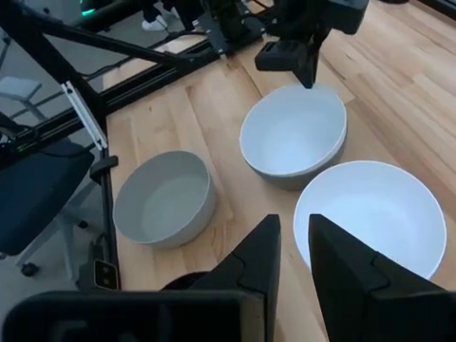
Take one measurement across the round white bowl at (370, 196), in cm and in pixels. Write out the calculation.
Actual size ≈ 15.7 cm
Opposite edges: (295, 209), (445, 224)
Apparent size = √((445 - 295)² + (224 - 209)²) = 151 px
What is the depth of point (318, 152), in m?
0.451
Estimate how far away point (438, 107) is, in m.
0.487
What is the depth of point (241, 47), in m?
0.732
